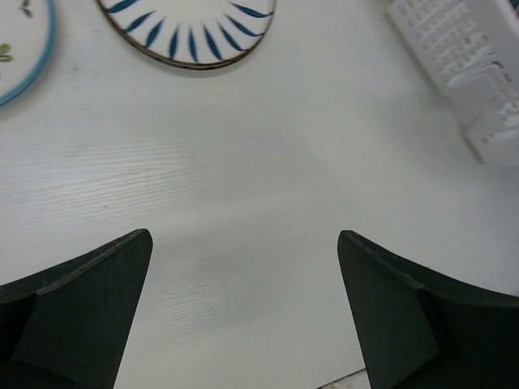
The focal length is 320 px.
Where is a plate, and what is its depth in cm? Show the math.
Pixel: (188, 34)
Edge pixels: (120, 34), (264, 34)
Apparent size = 264 - 120 = 144 px
Actual size ≈ 15.6 cm
Distance from the camera = focal length × actual size / apparent size = 320 × 15.6 / 144 = 34.7 cm
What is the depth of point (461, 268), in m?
0.477
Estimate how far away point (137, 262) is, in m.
0.133
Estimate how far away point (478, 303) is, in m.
0.062
